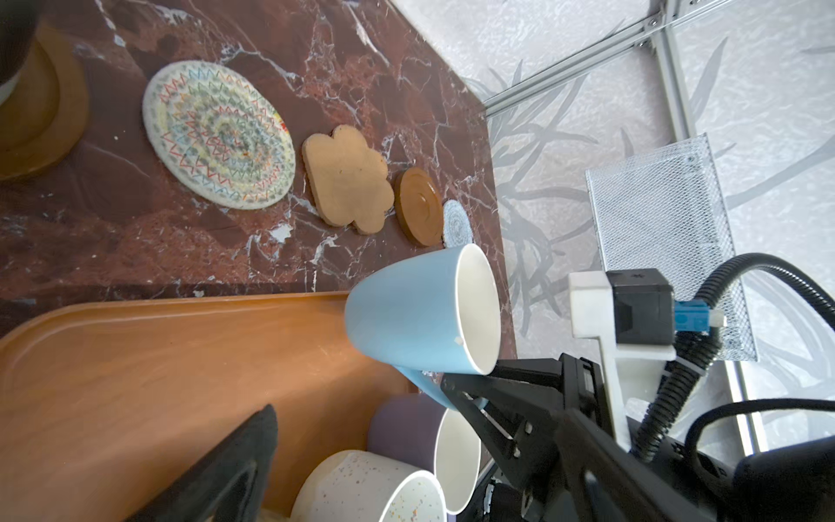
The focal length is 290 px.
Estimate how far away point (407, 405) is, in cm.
29.3
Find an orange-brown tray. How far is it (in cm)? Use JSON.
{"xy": [128, 383], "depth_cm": 16.8}
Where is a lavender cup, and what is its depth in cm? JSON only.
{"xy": [422, 433], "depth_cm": 25.8}
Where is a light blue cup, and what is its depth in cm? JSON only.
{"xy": [422, 310], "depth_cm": 18.0}
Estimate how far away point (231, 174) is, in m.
0.226
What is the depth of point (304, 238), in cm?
27.6
